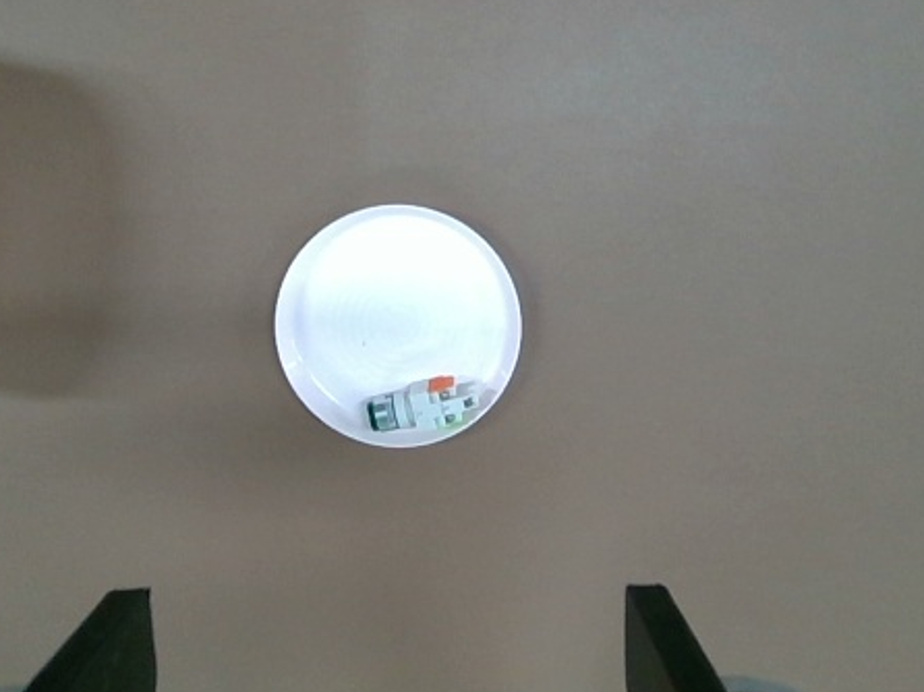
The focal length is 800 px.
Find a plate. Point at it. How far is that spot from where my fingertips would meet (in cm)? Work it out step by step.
Where the fingertips would meet: at (389, 599), depth: about 16.4 cm
Plate: at (398, 299), depth: about 61.1 cm
Ahead = object depth - fingertip depth = 61.1 - 16.4 = 44.7 cm
Right of the fingertips: about -2.2 cm
Down from the fingertips: about -6.6 cm
Total distance = sqrt(ahead^2 + right^2 + down^2) = sqrt(44.7^2 + (-2.2)^2 + (-6.6)^2) = 45.2 cm
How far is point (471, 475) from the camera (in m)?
0.637
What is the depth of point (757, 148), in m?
0.595
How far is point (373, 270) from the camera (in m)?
0.607
